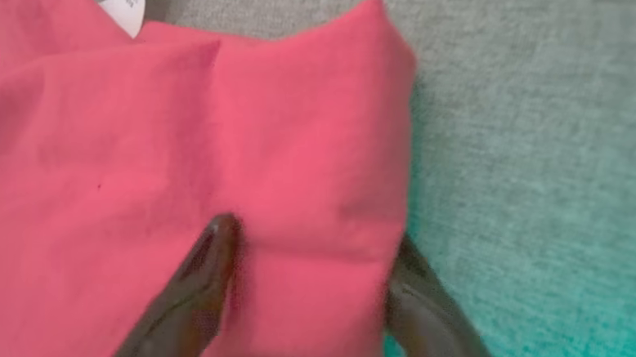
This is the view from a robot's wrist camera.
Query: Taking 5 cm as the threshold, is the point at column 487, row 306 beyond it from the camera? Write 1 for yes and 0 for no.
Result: 1
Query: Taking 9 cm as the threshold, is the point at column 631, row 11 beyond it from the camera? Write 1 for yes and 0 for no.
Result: 0
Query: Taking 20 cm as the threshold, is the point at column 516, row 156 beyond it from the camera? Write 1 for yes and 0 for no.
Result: 0
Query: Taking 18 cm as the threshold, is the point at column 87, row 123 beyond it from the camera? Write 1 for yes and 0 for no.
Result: 0
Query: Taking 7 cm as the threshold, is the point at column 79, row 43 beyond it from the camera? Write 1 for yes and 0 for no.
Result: 1
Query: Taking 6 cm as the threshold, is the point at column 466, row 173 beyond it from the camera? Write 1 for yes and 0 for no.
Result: 1
